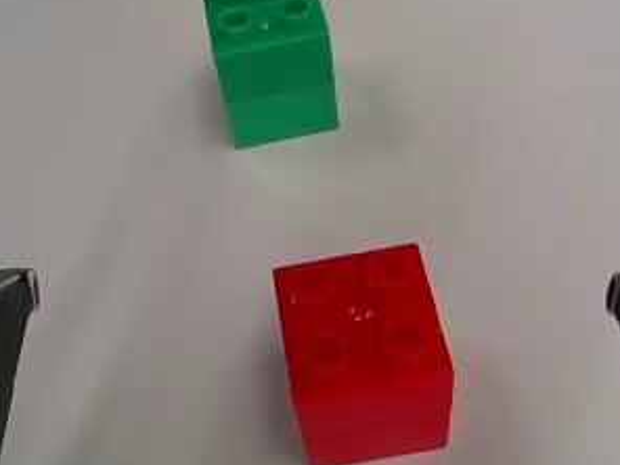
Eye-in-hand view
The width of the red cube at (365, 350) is 28 millimetres.
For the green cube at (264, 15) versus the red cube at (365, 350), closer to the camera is the red cube.
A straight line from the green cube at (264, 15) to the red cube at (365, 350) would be 97 millimetres long.
